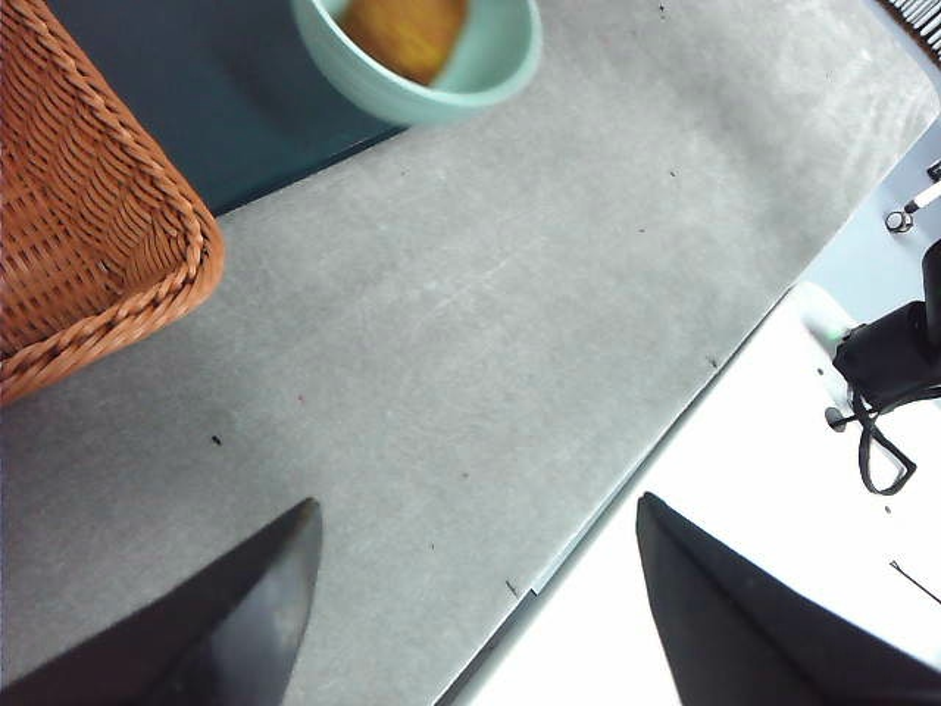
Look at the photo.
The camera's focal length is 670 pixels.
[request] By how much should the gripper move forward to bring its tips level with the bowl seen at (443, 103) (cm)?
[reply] Approx. 25.9 cm.
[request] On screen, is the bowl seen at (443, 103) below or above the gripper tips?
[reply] The bowl seen at (443, 103) appears above the gripper tips in the shot.
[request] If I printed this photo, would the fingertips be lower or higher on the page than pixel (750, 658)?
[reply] The fingertips are higher in the photo.
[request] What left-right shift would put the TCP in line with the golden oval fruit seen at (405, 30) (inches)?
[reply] 1.7 in left to line up with the golden oval fruit seen at (405, 30).
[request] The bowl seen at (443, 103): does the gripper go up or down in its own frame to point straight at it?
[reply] To aim directly at the bowl seen at (443, 103), the end effector must shift, in its own frame, up.
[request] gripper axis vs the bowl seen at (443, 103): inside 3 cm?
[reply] no
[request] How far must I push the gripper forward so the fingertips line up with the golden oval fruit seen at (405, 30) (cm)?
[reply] Approx. 31.4 cm.
